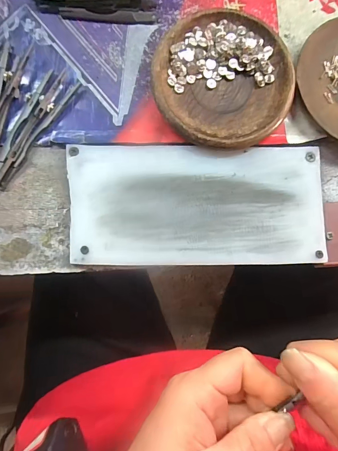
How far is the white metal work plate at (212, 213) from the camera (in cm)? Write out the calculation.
Edges: (70, 204), (322, 204)
Actual size ~ 19.7 cm
Apparent size = 322 - 70 = 252 px
Focal length ~ 310 px
Depth = focal length * actual size / apparent size = 310 * 19.7 / 252 = 24.2 cm
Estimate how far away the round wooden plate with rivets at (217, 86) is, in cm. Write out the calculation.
Edges: (150, 79), (295, 79)
Actual size ~ 11.7 cm
Apparent size = 295 - 150 = 145 px
Depth = focal length * actual size / apparent size = 310 * 11.7 / 145 = 25.0 cm
